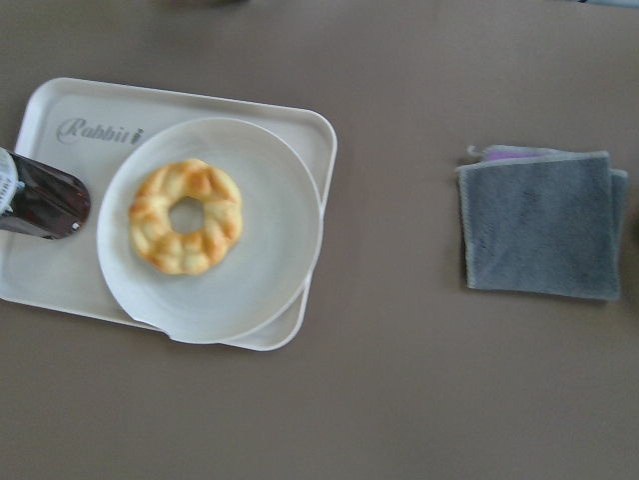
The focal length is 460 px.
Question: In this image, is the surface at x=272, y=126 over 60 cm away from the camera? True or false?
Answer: false

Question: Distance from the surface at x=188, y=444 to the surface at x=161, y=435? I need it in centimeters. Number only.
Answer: 2.6

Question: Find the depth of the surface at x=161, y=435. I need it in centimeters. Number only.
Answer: 40.6

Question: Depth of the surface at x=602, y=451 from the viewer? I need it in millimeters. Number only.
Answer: 371

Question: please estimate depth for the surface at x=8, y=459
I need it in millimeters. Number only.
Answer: 416

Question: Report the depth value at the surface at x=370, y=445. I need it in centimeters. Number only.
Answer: 38.9

